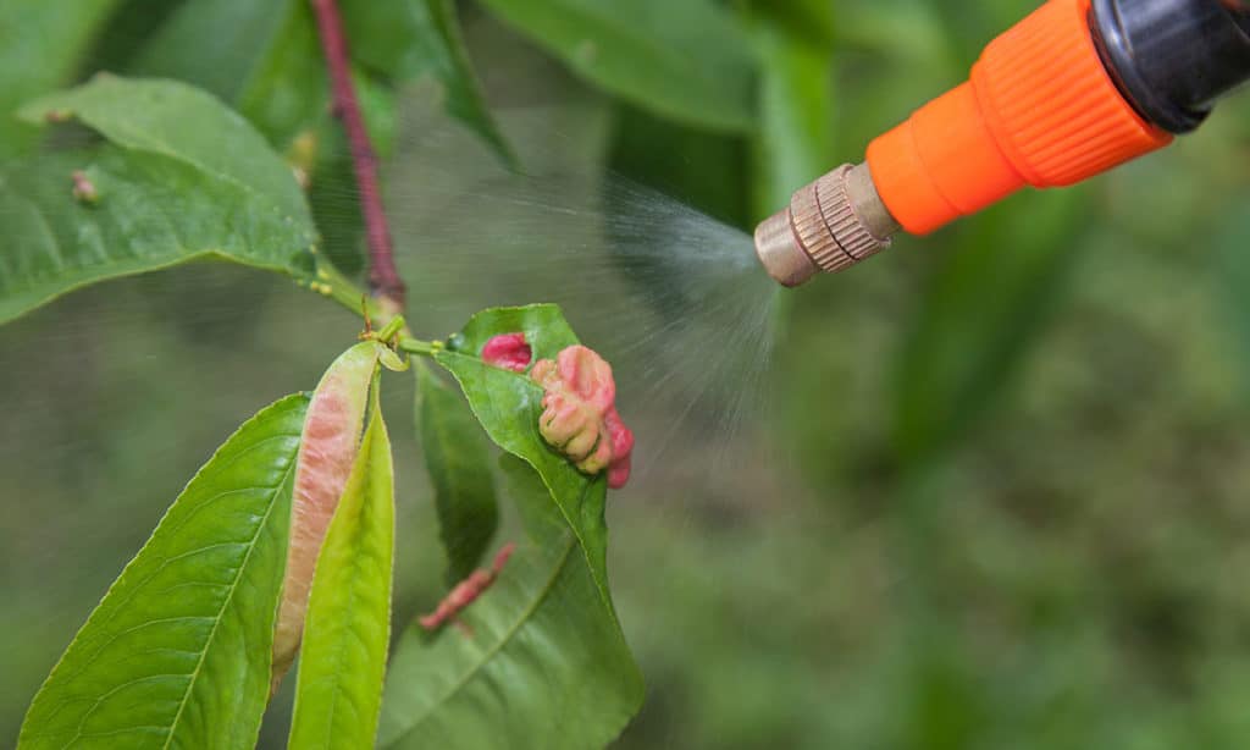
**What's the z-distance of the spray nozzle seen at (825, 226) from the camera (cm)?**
I'd estimate 30 cm.

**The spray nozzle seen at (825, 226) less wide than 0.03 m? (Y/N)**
Y

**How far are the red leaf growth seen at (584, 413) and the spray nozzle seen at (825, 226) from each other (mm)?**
About 55 mm.

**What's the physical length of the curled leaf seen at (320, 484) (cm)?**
Roughly 6 cm at its longest.

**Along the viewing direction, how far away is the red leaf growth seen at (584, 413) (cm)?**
Somewhere near 29 cm.

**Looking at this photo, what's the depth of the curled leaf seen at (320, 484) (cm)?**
Estimated at 29 cm.

